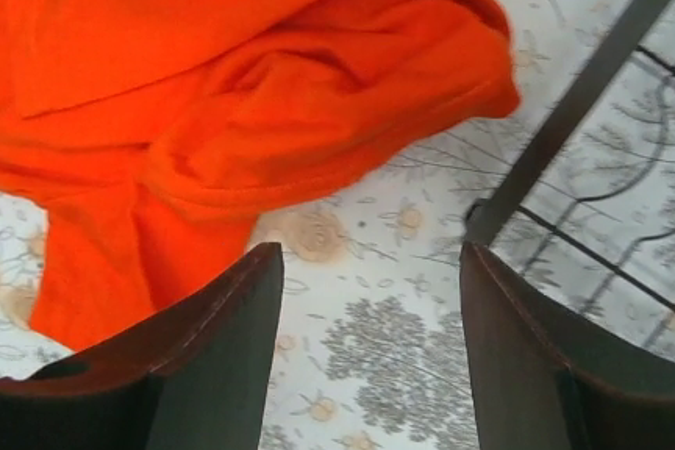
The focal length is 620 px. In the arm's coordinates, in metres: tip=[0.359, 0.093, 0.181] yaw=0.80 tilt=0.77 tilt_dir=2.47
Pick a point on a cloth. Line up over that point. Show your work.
Cloth: at (136, 33)
Spot straight below the gripper: (404, 180)
Offset right in the picture ≈ -0.128 m
Offset up in the picture ≈ 0.072 m
Picture right, in the arm's axes = (cos(yaw), sin(yaw)) = (cos(0.80), sin(0.80)) = (0.697, 0.717)
Picture up, in the arm's axes = (-sin(yaw), cos(yaw)) = (-0.717, 0.697)
Move = offset right × picture right + offset up × picture up = -0.128 × (0.697, 0.717) + 0.072 × (-0.717, 0.697) = (-0.141, -0.042) m
Goal = tip + move = (0.359, 0.093) + (-0.141, -0.042) = (0.218, 0.051) m
Length of the move = √((-0.141)² + (-0.042)²) = 0.147 m
Lined up before the move (within 0.02 m)? 0.147 ≥ 0.02, so no
